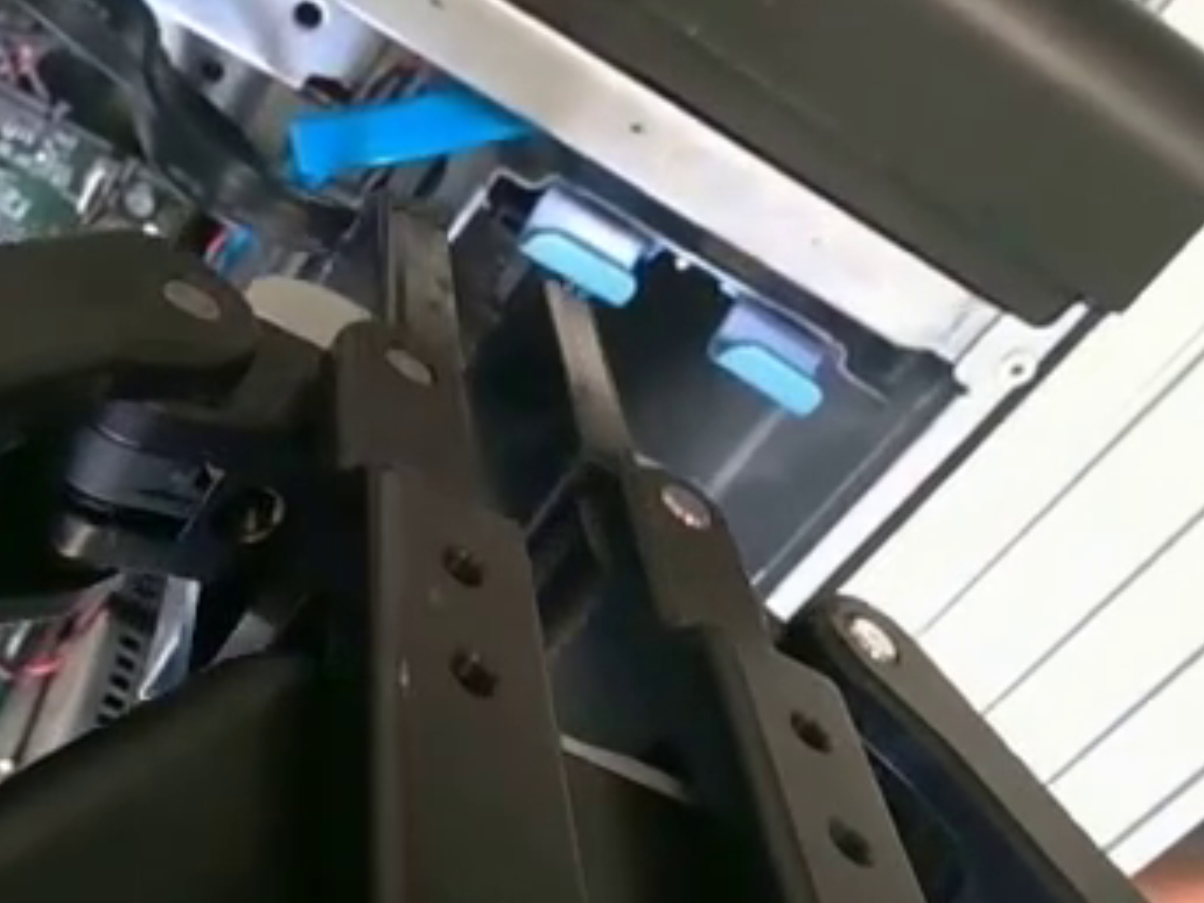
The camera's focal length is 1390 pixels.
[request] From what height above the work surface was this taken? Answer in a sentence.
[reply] The lens's height over the work surface is 12.6 in.
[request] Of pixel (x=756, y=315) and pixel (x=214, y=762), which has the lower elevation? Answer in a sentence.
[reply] The one that's lower is pixel (x=756, y=315).
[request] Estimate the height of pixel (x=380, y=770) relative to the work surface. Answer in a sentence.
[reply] Pixel (x=380, y=770) is 10.5 in above the work surface.
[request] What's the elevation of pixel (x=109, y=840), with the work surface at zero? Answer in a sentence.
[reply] Relative to the work surface, the height of pixel (x=109, y=840) is 10.6 in.
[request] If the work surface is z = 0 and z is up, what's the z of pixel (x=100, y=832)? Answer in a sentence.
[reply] Measured up from the work surface, pixel (x=100, y=832) is at 10.6 in.
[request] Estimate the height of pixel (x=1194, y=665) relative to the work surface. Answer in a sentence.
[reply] Relative to the work surface, the height of pixel (x=1194, y=665) is 0.0 in.
